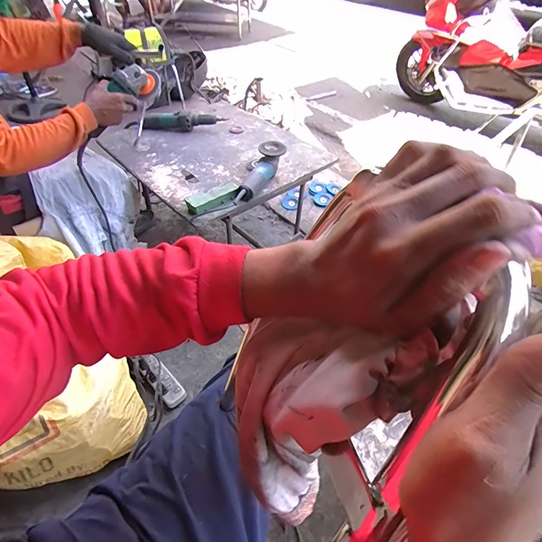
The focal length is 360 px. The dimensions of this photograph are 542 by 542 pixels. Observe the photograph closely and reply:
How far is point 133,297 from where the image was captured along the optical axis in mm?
267

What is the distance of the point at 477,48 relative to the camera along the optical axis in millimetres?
2176

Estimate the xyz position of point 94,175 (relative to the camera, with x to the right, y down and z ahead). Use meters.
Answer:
(-0.562, -0.305, 1.128)

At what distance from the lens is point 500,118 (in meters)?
2.347

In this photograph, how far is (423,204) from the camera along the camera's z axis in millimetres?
172

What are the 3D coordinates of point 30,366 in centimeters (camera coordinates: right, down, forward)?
(-16.4, 6.5, 24.3)

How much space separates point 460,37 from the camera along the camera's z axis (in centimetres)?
210.2

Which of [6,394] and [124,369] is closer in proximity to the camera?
[6,394]

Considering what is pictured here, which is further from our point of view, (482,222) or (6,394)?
(6,394)

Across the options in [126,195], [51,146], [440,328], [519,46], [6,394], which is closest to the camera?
[440,328]

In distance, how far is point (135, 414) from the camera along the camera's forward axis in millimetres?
975

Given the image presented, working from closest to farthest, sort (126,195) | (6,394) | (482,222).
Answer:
1. (482,222)
2. (6,394)
3. (126,195)

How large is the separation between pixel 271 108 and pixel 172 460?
2.684m

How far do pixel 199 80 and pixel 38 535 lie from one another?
9.156 feet

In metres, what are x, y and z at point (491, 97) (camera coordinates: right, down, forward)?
(1.445, -1.137, 2.331)

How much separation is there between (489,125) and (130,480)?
2.844m

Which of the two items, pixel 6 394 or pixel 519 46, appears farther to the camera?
pixel 519 46

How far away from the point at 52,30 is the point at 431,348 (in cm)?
136.8

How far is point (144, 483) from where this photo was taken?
43.0 centimetres

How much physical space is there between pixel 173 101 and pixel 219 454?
267.3cm

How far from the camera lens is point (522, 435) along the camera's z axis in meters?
0.121

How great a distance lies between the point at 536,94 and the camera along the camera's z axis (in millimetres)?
2109

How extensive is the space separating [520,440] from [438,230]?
0.084 m
